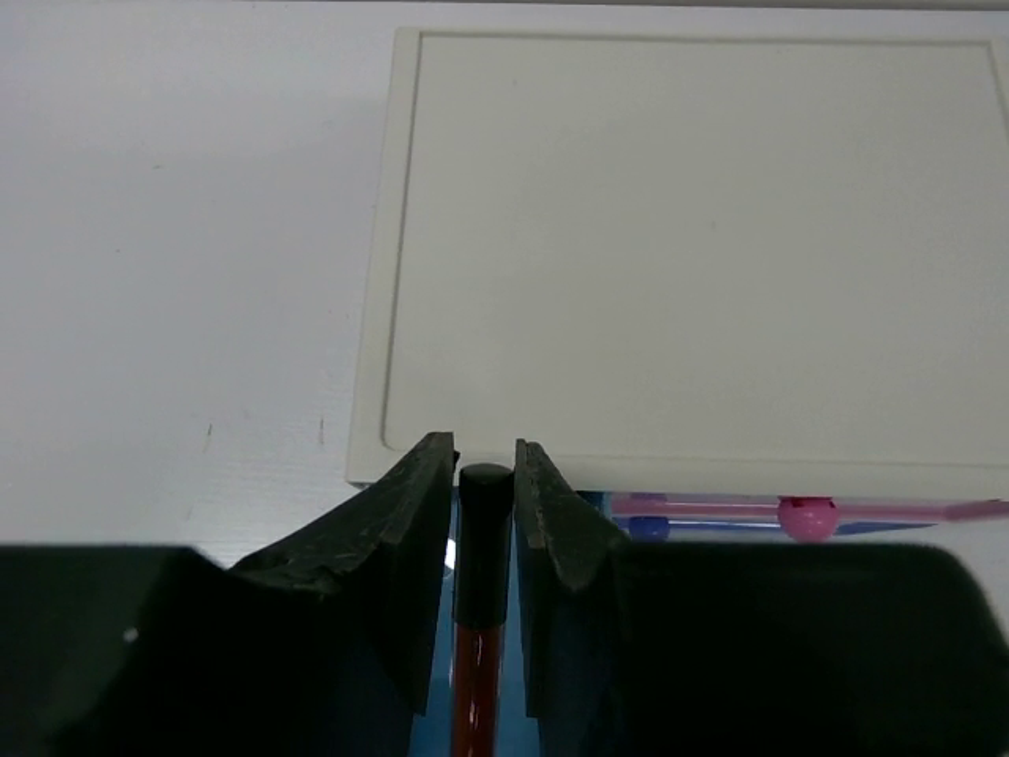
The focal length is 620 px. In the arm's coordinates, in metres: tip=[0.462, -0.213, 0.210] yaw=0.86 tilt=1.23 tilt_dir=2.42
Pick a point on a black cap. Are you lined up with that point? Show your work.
Black cap: at (483, 530)
Spot straight below the gripper: (479, 453)
Error right in the image ≈ 0.001 m
Error up in the image ≈ -0.019 m
Image right, in the arm's axes = (cos(yaw), sin(yaw)) = (cos(0.86), sin(0.86)) = (0.652, 0.758)
Image up, in the arm's axes = (-sin(yaw), cos(yaw)) = (-0.758, 0.652)
Move = error right × image right + error up × image up = 0.001 × (0.652, 0.758) + (-0.019) × (-0.758, 0.652) = (0.015, -0.012) m
Goal = tip + move = (0.462, -0.213) + (0.015, -0.012) = (0.477, -0.225) m
Distance to move = √(0.015² + (-0.012)²) = 0.019 m
Lined up (within 0.02 m)? 0.019 < 0.02, so yes
